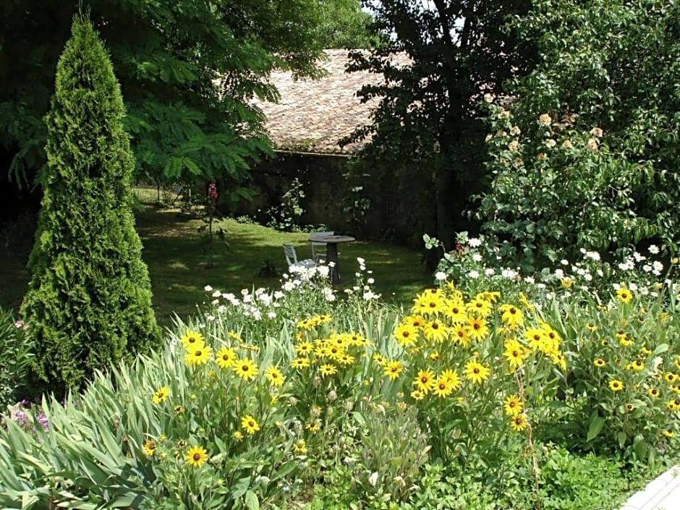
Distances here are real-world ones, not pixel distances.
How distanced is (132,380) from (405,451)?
5.35ft

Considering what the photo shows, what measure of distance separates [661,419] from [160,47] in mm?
6342

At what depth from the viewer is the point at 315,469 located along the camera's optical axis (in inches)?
133

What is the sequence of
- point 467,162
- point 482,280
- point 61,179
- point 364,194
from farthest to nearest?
point 364,194 > point 467,162 > point 482,280 > point 61,179

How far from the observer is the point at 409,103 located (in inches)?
375

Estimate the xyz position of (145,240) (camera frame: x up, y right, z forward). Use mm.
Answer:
(338, -4551, 15266)

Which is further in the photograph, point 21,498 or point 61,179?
point 61,179

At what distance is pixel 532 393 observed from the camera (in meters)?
3.38

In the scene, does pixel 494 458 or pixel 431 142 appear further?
pixel 431 142

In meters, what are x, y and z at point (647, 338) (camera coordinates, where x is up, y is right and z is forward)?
(-0.50, 1.82, 3.86)

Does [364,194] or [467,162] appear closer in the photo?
[467,162]

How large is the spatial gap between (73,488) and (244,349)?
105 centimetres

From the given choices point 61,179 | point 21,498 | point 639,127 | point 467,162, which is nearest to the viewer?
point 21,498

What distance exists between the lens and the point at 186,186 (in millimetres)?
10633

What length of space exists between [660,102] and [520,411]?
497 cm

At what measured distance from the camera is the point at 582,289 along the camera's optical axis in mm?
5105

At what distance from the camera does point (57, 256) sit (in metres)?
4.52

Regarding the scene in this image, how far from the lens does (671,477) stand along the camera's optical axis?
3.55m

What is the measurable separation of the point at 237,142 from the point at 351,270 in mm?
4592

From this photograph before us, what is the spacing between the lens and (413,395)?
3102 millimetres

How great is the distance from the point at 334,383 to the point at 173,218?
56.4 ft

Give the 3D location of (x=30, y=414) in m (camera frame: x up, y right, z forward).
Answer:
(-0.85, -1.66, 3.51)

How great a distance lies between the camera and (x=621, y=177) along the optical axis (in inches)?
241
